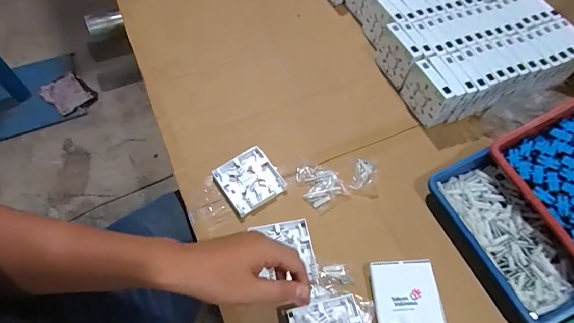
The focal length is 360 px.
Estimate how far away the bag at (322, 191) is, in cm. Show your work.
Opposite edges: (299, 167), (328, 209)
Actual size: about 8.2 cm
Apparent size = sqrt((328 - 299)^2 + (209 - 167)^2) = 51 px
Depth = focal length * actual size / apparent size = 360 * 8.2 / 51 = 57.9 cm
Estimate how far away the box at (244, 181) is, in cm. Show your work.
Opposite edges: (224, 195), (273, 164)
Actual size: about 9.1 cm
Apparent size = sqrt((273 - 224)^2 + (195 - 164)^2) = 58 px
Depth = focal length * actual size / apparent size = 360 * 9.1 / 58 = 56.5 cm
